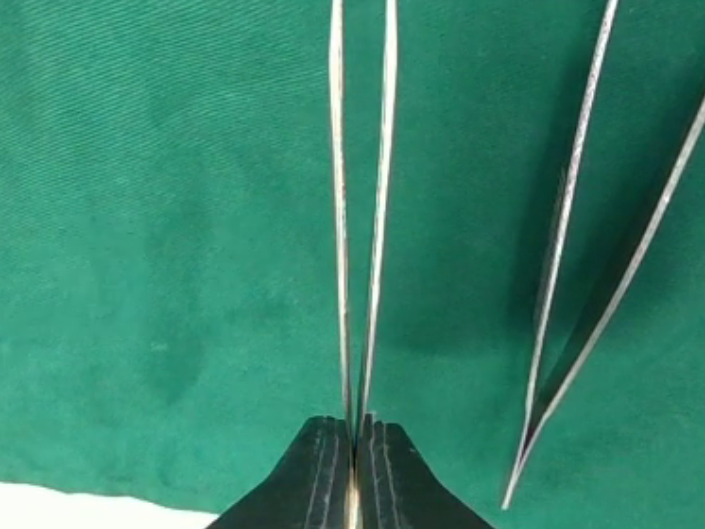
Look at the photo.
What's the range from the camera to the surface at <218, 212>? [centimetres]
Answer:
14.9 cm
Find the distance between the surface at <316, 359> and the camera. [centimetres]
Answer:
17.0 cm
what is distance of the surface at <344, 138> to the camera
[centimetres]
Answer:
13.6 cm
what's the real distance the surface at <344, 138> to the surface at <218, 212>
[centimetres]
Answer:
3.1 cm
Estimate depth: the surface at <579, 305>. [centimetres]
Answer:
15.1 cm
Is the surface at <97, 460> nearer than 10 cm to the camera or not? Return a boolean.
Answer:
False
